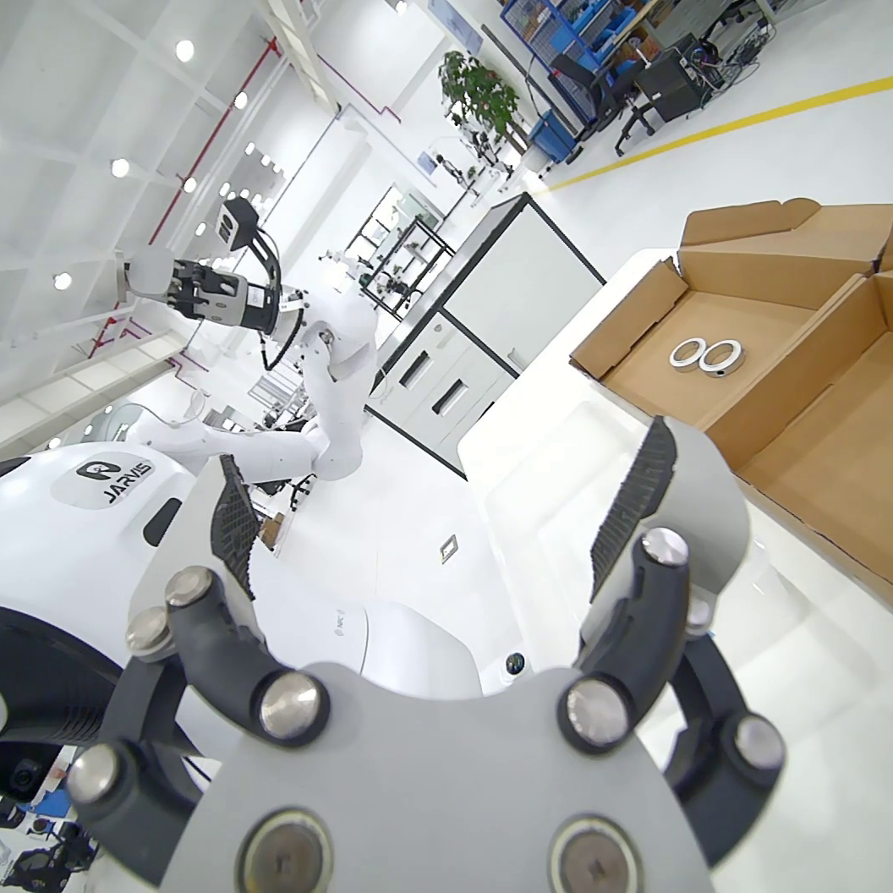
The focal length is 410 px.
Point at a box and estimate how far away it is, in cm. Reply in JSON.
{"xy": [873, 391], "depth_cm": 33.7}
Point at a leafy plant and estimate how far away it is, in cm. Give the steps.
Location: (474, 91)
Edges: (440, 82), (516, 110)
Apparent span = sqrt((516 - 440)**2 + (110 - 82)**2) = 81 px
Actual span ~ 75.1 cm
Distance = focal length * actual span / apparent span = 410 * 75.1 / 81 = 380.1 cm
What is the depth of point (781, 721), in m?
0.265
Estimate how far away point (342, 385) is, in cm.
59.8
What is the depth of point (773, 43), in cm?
243.4
